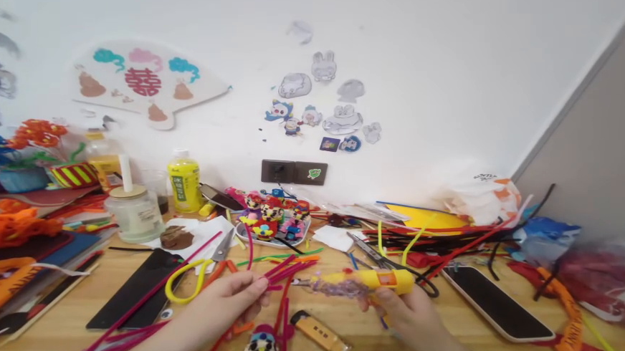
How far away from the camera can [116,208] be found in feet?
1.279

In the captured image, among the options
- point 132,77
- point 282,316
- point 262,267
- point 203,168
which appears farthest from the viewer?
point 203,168

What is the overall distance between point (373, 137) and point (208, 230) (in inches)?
18.51

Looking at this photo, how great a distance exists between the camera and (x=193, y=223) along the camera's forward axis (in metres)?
0.479

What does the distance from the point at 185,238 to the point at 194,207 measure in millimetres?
158

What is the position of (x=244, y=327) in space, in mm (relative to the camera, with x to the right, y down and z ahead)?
(-89, 262, 286)

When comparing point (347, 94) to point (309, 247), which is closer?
point (309, 247)

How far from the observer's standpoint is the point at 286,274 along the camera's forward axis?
0.380 meters

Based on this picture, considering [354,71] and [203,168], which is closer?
[354,71]

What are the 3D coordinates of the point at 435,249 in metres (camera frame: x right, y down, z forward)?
(0.258, 0.207, 0.490)

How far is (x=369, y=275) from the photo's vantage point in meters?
0.236

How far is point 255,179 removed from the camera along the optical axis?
608 mm

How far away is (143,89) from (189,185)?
284 millimetres

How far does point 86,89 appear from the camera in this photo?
0.460m

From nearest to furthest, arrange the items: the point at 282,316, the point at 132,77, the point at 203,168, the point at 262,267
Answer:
1. the point at 282,316
2. the point at 262,267
3. the point at 132,77
4. the point at 203,168

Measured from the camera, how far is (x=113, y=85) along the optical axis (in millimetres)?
461

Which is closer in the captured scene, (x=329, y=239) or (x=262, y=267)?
(x=262, y=267)

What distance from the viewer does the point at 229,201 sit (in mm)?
537

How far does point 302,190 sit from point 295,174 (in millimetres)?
75

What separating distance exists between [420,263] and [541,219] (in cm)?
32.2

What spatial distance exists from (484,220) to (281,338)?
56.0cm

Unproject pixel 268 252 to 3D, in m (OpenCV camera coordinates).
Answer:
(-0.087, 0.199, 0.437)

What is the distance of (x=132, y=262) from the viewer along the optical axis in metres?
0.381
